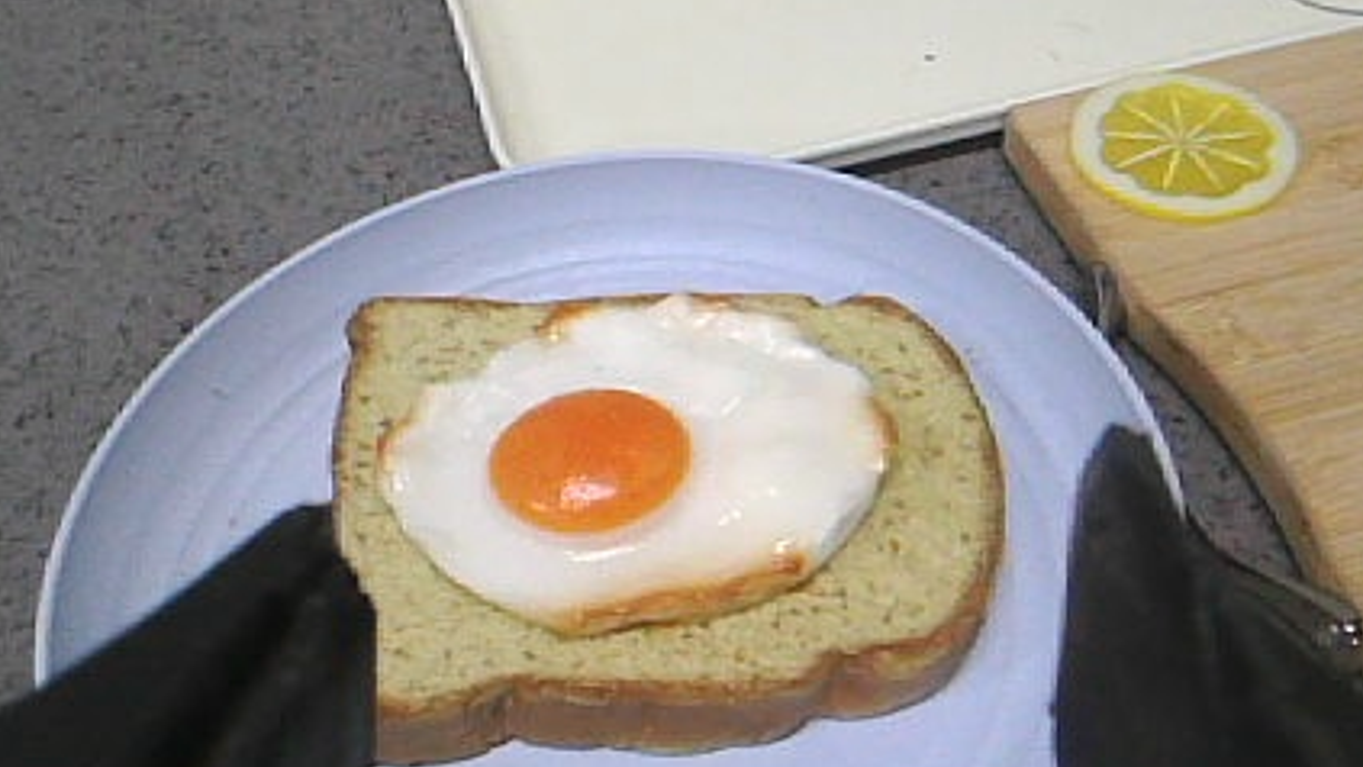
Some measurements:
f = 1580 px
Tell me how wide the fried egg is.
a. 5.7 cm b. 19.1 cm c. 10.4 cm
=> c
